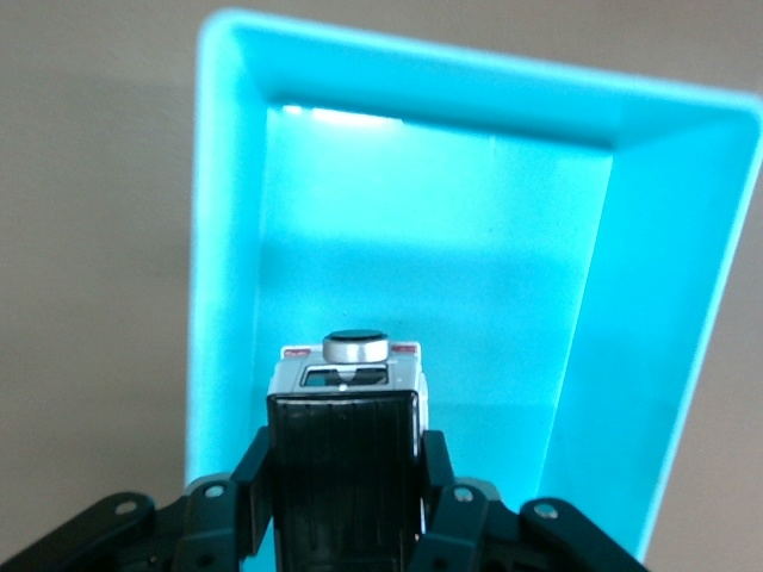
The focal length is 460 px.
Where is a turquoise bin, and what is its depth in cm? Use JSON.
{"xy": [526, 217], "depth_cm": 29.9}
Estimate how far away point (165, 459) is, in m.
0.316
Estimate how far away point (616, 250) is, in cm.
28.6
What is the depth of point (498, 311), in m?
0.313
